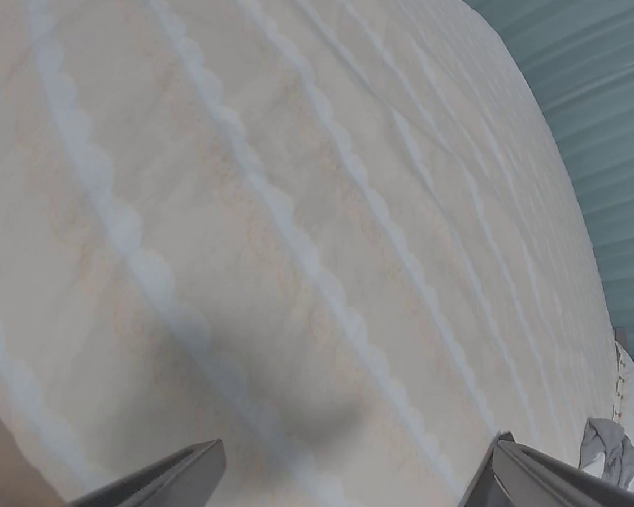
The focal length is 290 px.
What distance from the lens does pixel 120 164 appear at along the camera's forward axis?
129 mm

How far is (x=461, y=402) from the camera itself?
0.21 metres

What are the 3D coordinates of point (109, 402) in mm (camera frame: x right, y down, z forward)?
(-88, 57, 99)

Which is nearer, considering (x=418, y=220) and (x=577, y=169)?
(x=418, y=220)

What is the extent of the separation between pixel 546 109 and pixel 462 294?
4.845 ft

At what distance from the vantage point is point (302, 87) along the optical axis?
206 mm

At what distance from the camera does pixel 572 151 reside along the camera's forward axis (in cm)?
108.3

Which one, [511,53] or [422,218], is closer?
[422,218]

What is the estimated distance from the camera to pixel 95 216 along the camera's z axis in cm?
11.7

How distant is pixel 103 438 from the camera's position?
0.305 feet

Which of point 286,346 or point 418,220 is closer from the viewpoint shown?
point 286,346

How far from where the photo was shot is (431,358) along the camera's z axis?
0.665 feet

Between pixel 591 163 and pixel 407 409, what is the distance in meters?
1.60

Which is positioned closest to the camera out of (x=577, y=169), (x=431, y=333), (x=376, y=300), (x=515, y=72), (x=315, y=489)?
(x=315, y=489)

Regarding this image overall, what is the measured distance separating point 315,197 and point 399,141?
0.12 meters

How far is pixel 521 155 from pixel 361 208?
0.50m

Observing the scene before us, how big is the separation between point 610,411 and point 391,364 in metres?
1.25

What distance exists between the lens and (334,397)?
0.15 m

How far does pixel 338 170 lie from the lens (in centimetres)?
20.6

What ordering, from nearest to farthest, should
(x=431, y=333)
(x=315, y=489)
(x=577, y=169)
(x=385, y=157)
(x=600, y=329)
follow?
(x=315, y=489) < (x=431, y=333) < (x=385, y=157) < (x=600, y=329) < (x=577, y=169)

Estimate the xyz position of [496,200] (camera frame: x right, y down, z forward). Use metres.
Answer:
(0.230, -0.077, 0.343)

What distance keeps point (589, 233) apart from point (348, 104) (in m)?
1.63

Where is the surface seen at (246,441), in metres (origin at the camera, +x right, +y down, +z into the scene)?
(-0.036, 0.087, 0.121)
